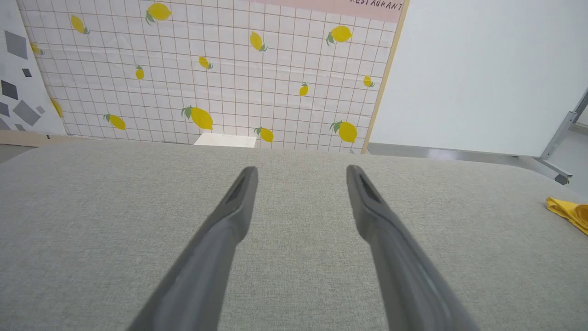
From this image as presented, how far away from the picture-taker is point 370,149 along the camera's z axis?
1.15 metres

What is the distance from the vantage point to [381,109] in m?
1.07

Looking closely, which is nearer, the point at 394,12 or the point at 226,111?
the point at 394,12

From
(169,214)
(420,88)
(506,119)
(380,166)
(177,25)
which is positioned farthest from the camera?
(506,119)

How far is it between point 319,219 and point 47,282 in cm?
26.2

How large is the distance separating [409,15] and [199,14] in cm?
78.6

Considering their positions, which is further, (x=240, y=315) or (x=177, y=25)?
(x=177, y=25)

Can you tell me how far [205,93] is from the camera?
84.4cm

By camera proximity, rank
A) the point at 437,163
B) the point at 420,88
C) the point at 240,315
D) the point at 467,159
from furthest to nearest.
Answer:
the point at 467,159 > the point at 420,88 > the point at 437,163 > the point at 240,315

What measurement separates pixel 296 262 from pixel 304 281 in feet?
0.06

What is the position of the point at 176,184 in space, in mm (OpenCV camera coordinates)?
(-158, 37, 304)

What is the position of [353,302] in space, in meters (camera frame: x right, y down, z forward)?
(0.053, 0.127, 0.193)

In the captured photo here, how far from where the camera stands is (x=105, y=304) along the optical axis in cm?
17.2

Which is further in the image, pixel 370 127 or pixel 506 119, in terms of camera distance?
pixel 506 119

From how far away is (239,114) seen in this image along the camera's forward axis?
89.3cm

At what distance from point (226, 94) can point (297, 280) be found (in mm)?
776

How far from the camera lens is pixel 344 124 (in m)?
0.92

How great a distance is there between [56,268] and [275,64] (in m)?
0.76

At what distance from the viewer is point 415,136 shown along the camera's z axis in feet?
3.82

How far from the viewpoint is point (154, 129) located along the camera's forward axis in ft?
3.01

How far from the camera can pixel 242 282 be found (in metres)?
0.20

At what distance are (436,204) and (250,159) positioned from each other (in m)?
0.29

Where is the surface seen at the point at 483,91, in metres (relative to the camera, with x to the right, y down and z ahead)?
(0.915, -0.315, 1.046)
